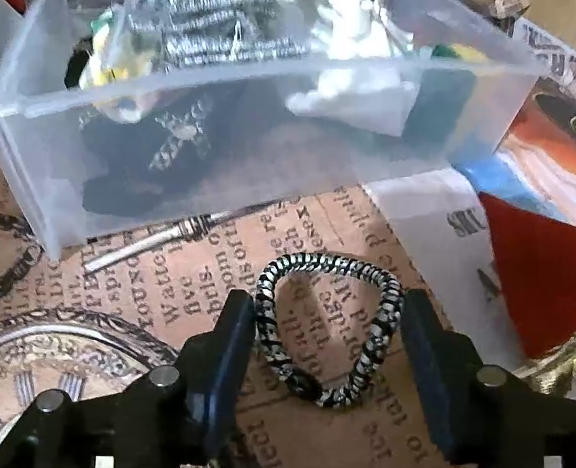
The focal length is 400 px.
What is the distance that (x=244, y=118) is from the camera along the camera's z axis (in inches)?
5.31

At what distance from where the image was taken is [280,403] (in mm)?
127

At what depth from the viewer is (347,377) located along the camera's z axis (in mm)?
132

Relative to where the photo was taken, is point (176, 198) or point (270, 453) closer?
point (270, 453)

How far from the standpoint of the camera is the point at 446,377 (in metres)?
0.078

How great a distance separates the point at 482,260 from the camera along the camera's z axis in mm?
173

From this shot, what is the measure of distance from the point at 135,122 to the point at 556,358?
17.6 cm

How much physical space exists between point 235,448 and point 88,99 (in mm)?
115

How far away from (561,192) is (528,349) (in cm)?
13.5

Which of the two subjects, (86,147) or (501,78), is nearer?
(86,147)

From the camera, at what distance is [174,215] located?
0.167 metres

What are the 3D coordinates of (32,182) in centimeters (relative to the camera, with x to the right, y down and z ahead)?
(-8.9, -1.6, 11.8)

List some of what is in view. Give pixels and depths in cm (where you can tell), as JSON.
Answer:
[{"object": "clear plastic bin", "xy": [23, 144]}, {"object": "pouch", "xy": [564, 274], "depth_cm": 11.7}, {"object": "black-and-white braided hair tie", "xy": [330, 329]}]

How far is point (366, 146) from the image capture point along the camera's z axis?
0.569 feet

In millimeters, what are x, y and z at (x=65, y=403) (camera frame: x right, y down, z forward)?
(-49, 37, 72)

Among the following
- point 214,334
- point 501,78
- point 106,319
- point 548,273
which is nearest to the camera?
point 214,334

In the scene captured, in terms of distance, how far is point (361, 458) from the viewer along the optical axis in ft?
0.375

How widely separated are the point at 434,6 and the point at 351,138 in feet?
0.507
